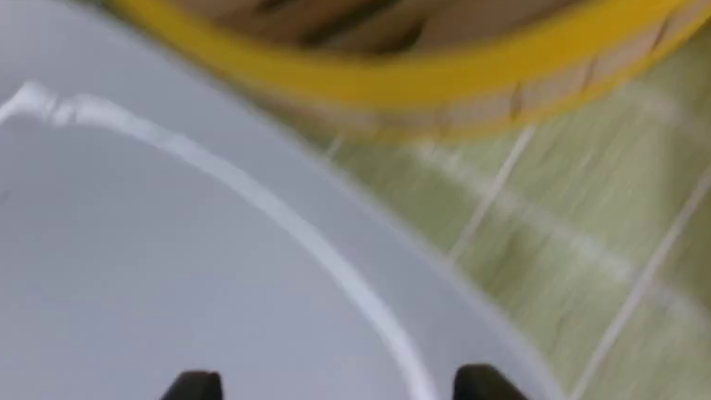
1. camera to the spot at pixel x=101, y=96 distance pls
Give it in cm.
27.7
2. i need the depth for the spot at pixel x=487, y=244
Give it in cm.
25.8
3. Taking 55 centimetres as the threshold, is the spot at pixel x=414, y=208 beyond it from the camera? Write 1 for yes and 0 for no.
0
